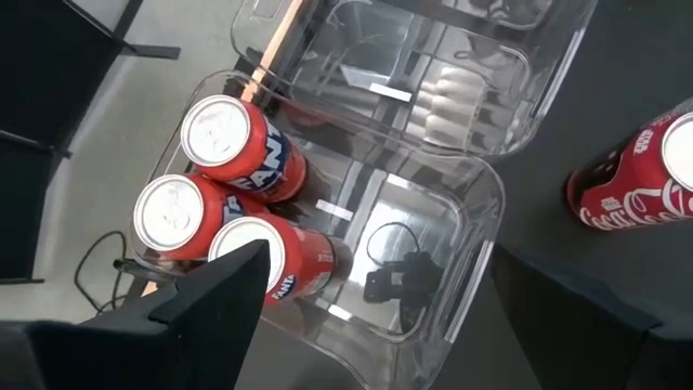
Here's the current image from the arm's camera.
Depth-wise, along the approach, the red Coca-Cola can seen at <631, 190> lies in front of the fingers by 12.2 cm.
